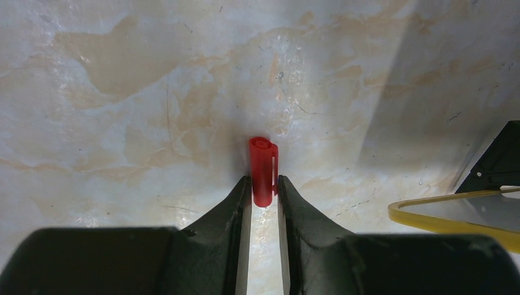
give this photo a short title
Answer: gripper over a small red cap
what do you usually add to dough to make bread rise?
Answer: yeast
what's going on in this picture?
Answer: a black gripper is reaching down to a small red plastic piece that looks like a pen cap, on a marbled surface, with part of a yellow-rimmed object off to the right.
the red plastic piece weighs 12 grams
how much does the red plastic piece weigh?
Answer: it weighs 12 grams.
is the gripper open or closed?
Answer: its fingers are nearly closed, with just a narrow gap around the red piece.
Please find the distance between the red marker cap located at column 263, row 172 and the gripper's fingertips. Give it in centimetres. Number only.
Answer: 0.9
